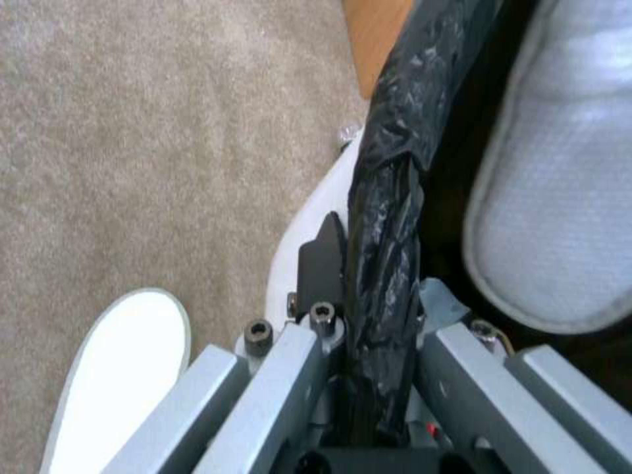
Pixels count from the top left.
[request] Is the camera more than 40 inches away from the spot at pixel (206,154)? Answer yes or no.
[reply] no
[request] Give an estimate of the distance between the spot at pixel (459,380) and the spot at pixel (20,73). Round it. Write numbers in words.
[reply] twenty-one inches
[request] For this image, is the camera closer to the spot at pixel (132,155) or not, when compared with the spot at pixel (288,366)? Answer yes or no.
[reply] no
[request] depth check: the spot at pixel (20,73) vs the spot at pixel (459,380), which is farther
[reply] the spot at pixel (20,73)
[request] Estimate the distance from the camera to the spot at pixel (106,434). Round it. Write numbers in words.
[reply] twelve inches
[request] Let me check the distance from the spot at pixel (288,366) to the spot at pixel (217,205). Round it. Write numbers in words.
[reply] seventeen inches
